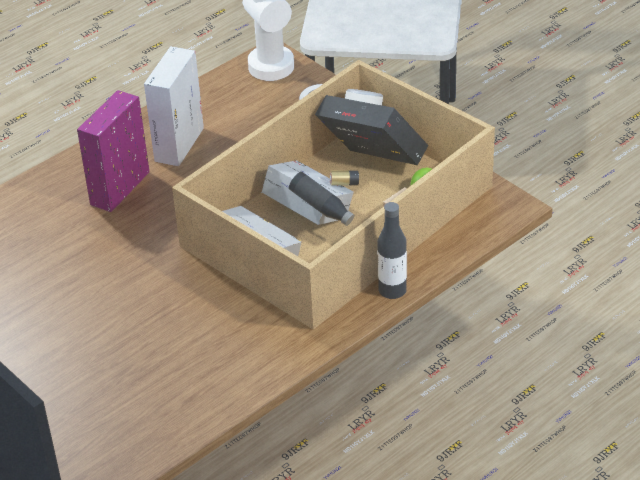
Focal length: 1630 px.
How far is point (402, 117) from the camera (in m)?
3.600
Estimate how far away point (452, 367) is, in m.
4.259
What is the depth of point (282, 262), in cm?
332.8
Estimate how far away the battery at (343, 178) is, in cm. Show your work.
True size ≈ 6.2 cm
Opposite edges: (330, 178), (358, 178)
Apparent size = 358 - 330 = 28 px
Distance from the camera = focal length * true size / apparent size = 1630 * 6.2 / 28 = 360.9 cm
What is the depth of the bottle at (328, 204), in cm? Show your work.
True size ≈ 15.8 cm
Opposite edges: (293, 179), (351, 221)
Apparent size = sqrt((351 - 293)^2 + (221 - 179)^2) = 72 px
Distance from the camera = focal length * true size / apparent size = 1630 * 15.8 / 72 = 357.7 cm
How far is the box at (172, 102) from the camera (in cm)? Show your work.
True size ≈ 25.9 cm
Opposite edges: (167, 51), (180, 163)
Apparent size = sqrt((180 - 167)^2 + (163 - 51)^2) = 113 px
Distance from the camera = focal length * true size / apparent size = 1630 * 25.9 / 113 = 373.6 cm
